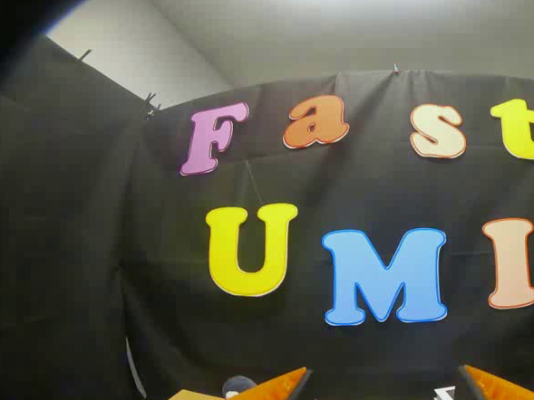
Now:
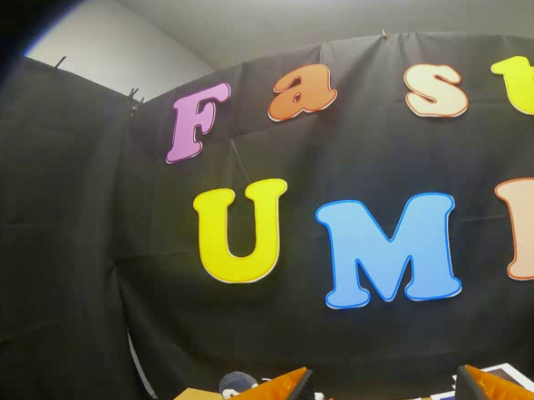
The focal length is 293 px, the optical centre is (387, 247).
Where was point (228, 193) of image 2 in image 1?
[241, 212]
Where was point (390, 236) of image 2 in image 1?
[387, 265]
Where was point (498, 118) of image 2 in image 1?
[492, 160]
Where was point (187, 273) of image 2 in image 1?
[194, 282]
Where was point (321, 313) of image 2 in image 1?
[319, 328]
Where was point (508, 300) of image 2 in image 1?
[488, 325]
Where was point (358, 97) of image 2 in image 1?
[368, 132]
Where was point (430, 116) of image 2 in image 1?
[430, 156]
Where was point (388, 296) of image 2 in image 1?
[381, 317]
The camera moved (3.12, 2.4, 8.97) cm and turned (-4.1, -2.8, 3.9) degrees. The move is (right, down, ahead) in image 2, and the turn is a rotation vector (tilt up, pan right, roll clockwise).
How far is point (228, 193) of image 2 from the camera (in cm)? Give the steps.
Match in image 1: (241, 212)
Lens distortion: too large to triangulate
Depth ≈ 70.0 cm
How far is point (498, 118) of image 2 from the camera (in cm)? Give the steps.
Match in image 1: (492, 160)
Lens distortion: too large to triangulate
Depth ≈ 66.4 cm
